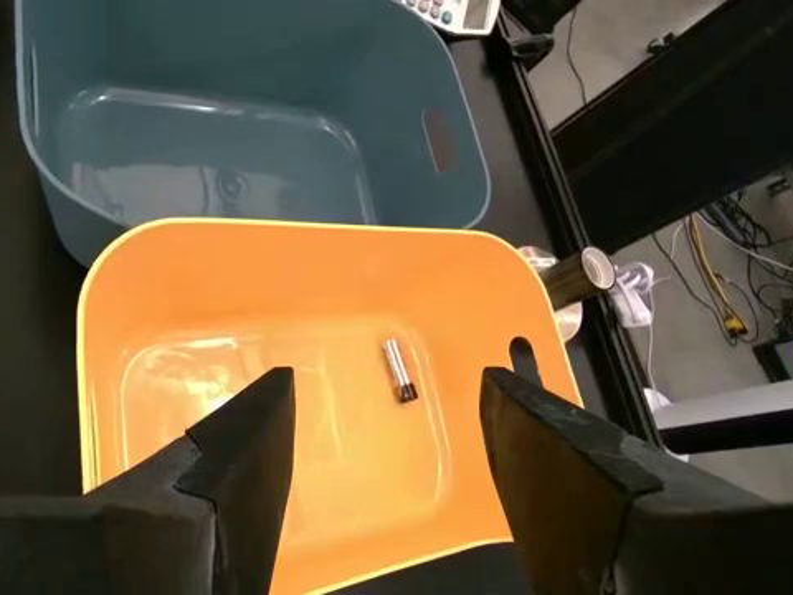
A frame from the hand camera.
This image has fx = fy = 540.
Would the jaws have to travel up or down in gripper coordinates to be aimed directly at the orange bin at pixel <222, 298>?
down
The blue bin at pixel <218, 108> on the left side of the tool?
yes
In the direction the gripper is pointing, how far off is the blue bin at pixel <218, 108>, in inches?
14.3 inches
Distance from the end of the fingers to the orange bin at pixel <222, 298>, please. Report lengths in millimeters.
250 millimeters
